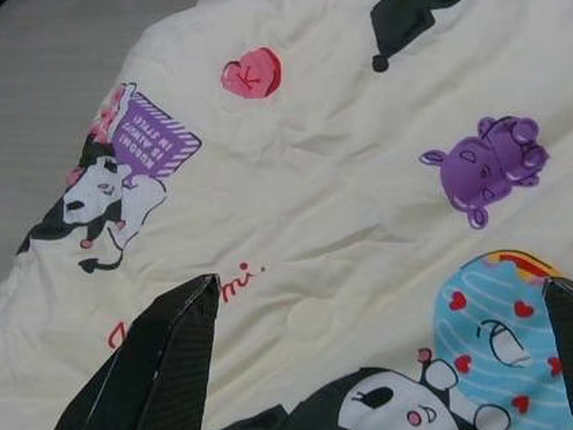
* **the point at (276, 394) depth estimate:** 403mm
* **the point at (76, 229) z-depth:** 561mm
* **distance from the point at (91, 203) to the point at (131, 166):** 54mm
